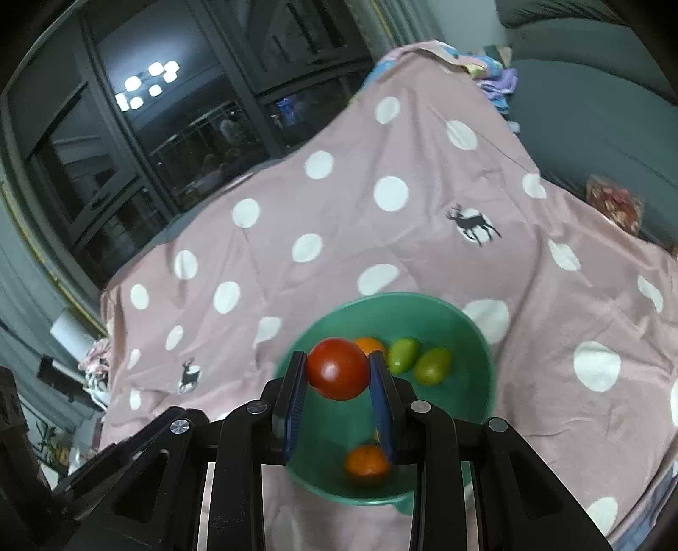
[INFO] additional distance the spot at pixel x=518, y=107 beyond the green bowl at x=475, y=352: 18.6 centimeters
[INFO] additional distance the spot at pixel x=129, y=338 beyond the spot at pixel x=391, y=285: 20.0 centimeters
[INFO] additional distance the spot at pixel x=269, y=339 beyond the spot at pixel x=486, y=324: 9.8 centimeters
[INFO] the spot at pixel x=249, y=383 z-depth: 32.8 centimeters
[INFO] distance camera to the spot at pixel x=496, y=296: 29.9 centimeters
